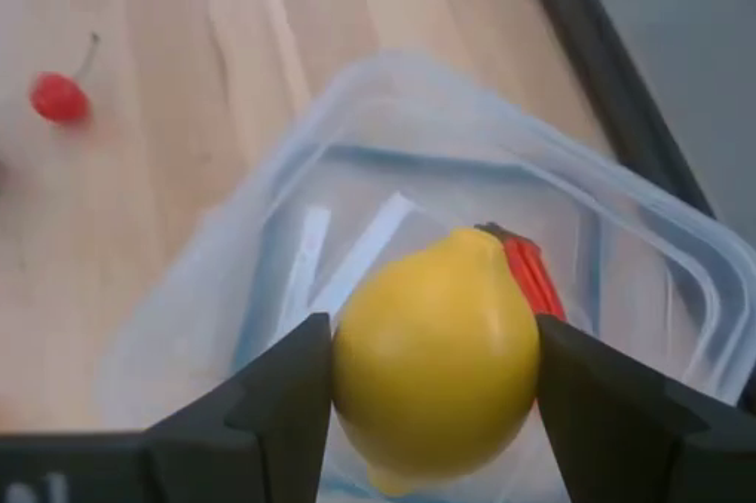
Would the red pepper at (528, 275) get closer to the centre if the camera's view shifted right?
Yes.
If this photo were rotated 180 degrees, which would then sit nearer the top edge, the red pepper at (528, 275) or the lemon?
The lemon.
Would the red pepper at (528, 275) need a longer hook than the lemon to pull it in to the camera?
Yes.
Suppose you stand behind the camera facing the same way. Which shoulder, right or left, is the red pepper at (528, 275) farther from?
Left.
